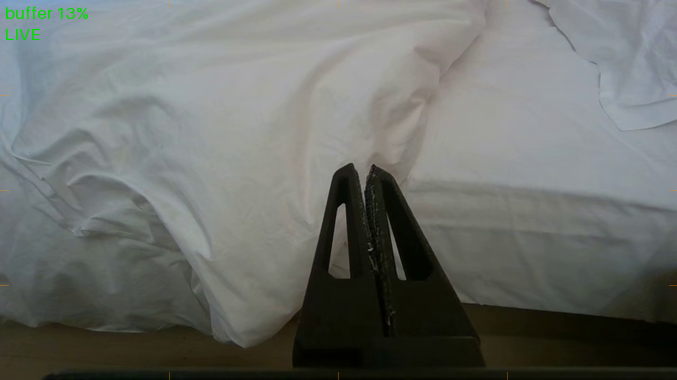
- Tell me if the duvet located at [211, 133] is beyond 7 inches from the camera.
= yes
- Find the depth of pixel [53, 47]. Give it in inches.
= 16.5
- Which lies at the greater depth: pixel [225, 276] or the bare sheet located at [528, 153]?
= bare sheet located at [528, 153]
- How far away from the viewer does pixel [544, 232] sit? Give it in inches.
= 16.2
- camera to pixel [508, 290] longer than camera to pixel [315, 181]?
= yes
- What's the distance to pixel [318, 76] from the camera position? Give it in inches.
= 14.4
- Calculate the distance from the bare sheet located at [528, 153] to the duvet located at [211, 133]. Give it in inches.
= 14.0
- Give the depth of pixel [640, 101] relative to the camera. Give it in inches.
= 16.5
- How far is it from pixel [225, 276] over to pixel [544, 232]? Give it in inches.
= 14.5
